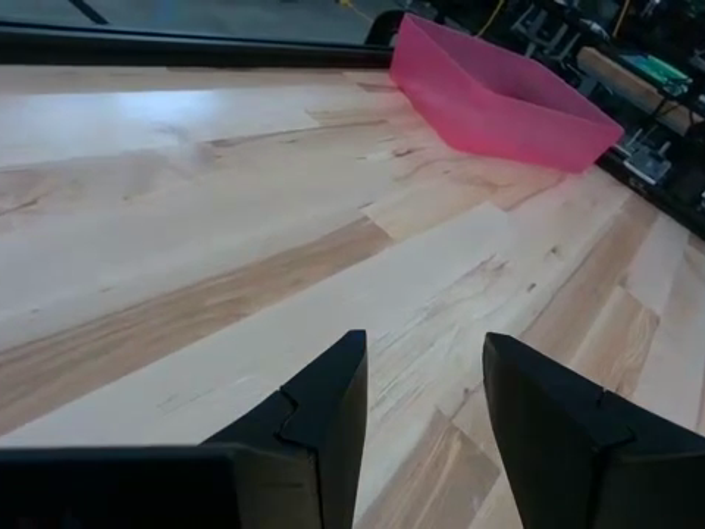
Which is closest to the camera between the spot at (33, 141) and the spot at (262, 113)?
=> Closer: the spot at (33, 141)
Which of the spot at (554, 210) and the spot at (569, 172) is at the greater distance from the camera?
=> That's the spot at (569, 172).
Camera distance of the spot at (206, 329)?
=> Approximately 21.3 centimeters.
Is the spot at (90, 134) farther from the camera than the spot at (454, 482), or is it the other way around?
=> The farther one is the spot at (90, 134).
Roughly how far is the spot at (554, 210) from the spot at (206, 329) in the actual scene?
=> It comes to 37.5 centimeters.
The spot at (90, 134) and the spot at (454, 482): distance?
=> Roughly 26.8 centimeters in a straight line.
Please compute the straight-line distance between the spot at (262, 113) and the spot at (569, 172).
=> Around 38.5 centimeters.
